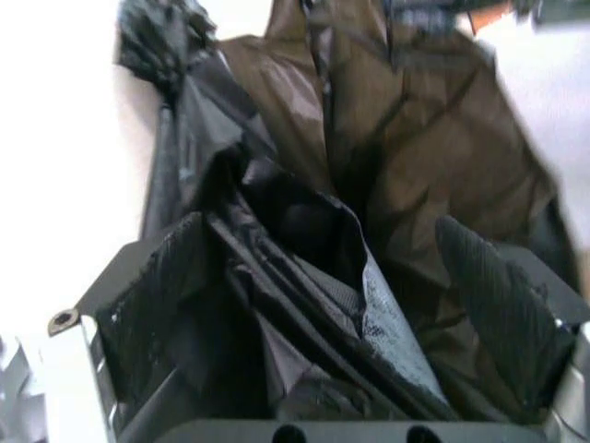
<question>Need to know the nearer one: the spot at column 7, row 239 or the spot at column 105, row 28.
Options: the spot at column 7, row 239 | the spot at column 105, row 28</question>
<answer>the spot at column 7, row 239</answer>
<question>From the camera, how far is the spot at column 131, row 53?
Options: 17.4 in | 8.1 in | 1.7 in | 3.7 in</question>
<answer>8.1 in</answer>
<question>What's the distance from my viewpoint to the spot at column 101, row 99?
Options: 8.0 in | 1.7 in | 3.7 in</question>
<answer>8.0 in</answer>
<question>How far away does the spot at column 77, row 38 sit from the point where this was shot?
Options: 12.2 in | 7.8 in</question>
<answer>7.8 in</answer>
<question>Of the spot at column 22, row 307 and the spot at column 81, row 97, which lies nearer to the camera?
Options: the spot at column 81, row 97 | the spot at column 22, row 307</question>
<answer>the spot at column 22, row 307</answer>
